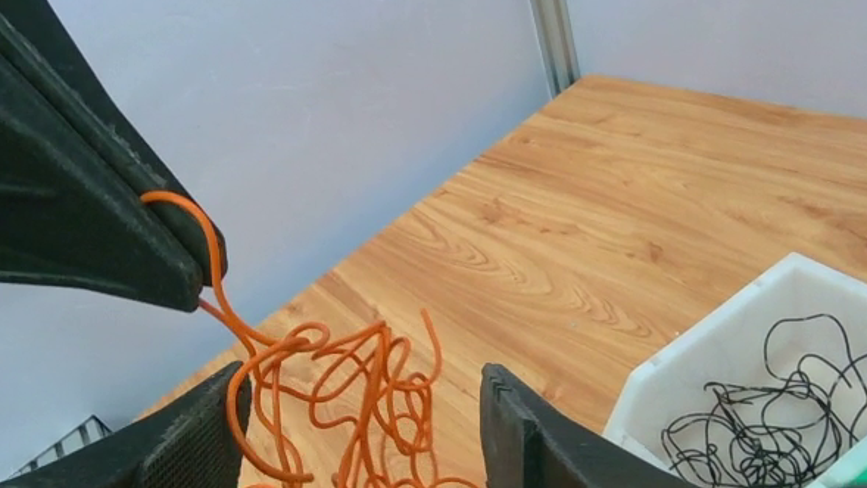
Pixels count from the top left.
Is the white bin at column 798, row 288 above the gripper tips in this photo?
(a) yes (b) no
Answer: (a) yes
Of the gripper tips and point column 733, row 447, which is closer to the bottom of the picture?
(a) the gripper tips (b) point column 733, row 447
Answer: (b) point column 733, row 447
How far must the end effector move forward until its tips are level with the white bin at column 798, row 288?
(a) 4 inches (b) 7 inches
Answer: (b) 7 inches
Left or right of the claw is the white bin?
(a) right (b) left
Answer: (a) right
